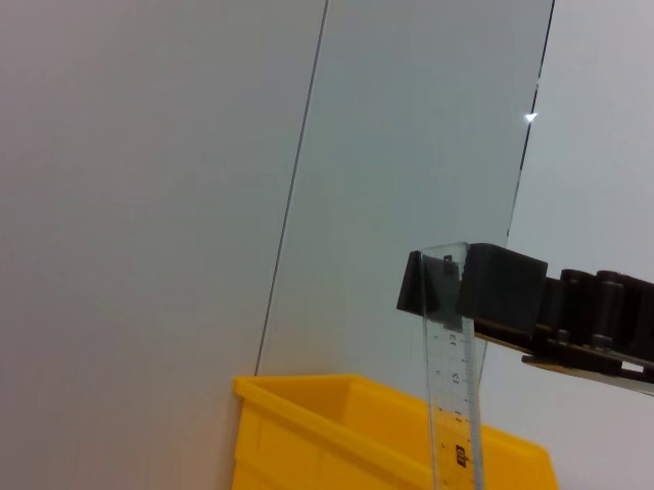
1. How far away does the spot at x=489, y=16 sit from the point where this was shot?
about 67.2 centimetres
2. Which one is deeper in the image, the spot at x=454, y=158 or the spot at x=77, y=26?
the spot at x=454, y=158
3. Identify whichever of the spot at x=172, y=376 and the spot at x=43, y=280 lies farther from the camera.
the spot at x=172, y=376
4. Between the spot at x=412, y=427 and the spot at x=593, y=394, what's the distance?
about 31.3 centimetres
